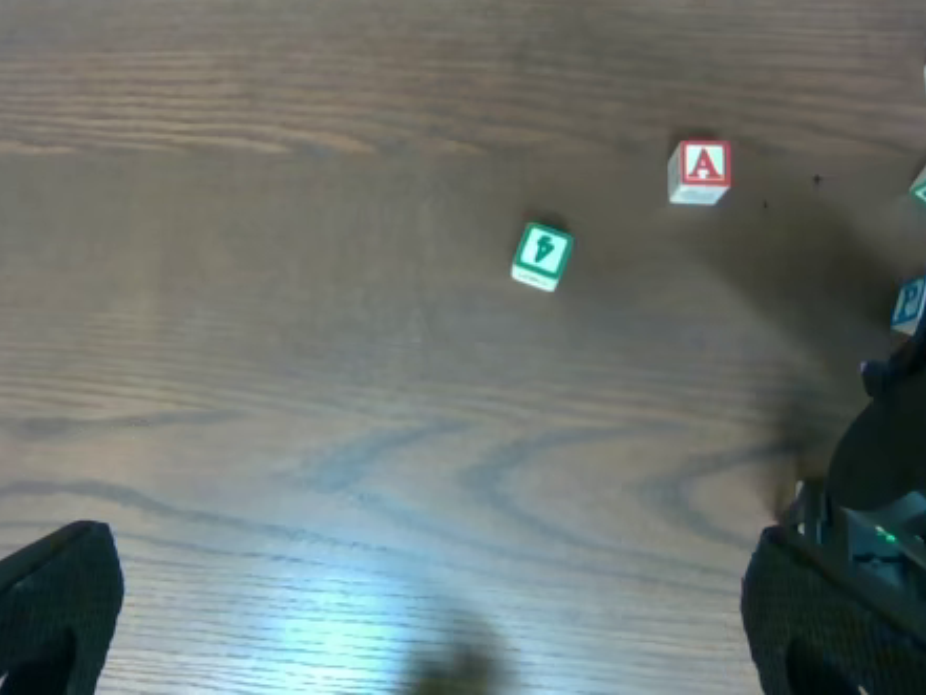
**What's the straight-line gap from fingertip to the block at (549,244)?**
33.6 cm

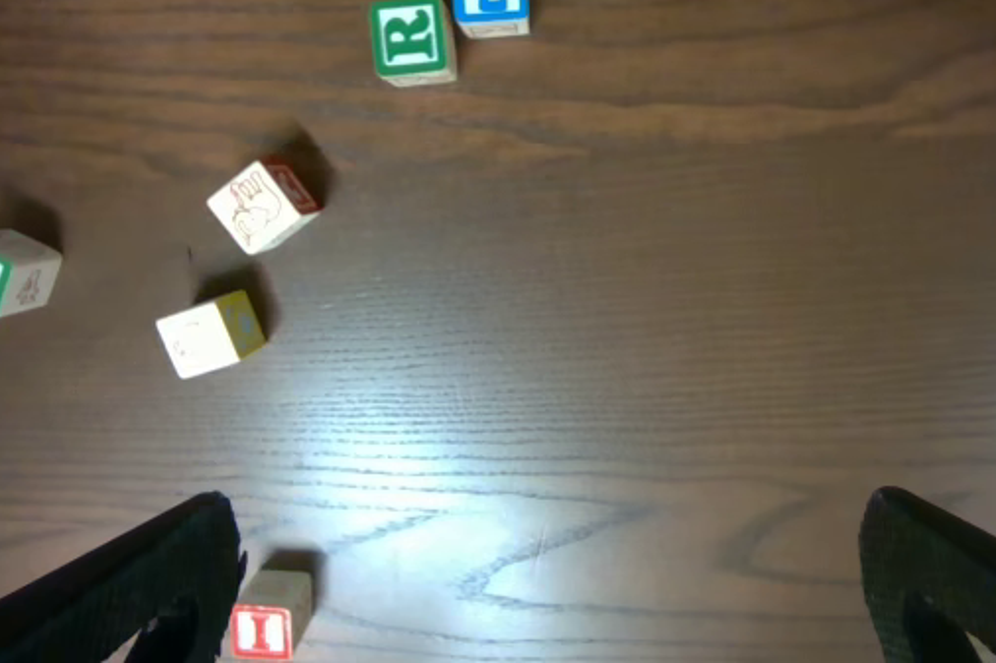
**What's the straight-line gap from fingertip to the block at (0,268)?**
30.8 cm

